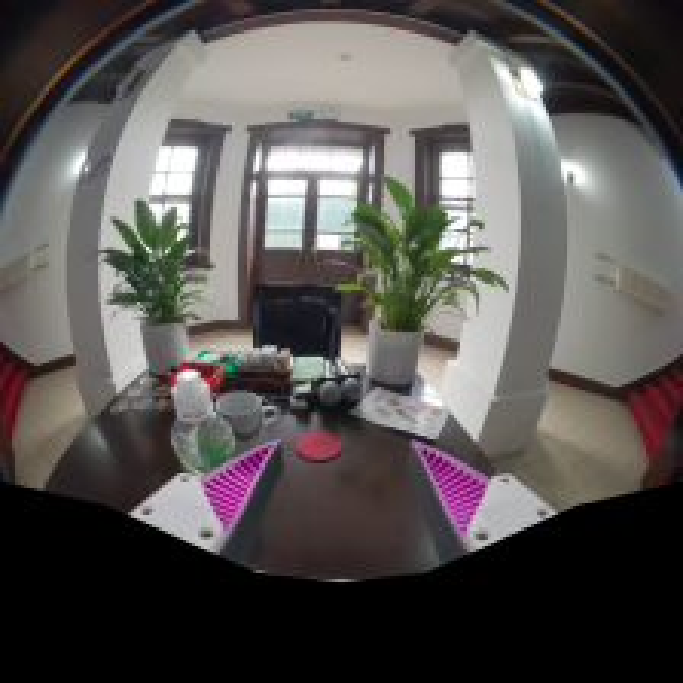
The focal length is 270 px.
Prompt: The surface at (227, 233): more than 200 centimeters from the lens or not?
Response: yep

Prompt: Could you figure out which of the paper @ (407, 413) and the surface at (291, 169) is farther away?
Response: That would be the surface at (291, 169).

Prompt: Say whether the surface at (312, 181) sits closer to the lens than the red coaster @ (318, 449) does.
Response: nope

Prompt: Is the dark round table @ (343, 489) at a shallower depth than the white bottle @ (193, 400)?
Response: nope

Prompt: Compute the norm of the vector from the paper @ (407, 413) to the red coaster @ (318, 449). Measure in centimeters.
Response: ~23.9 centimeters

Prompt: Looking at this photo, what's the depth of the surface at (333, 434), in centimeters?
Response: It's 51.7 centimeters away.

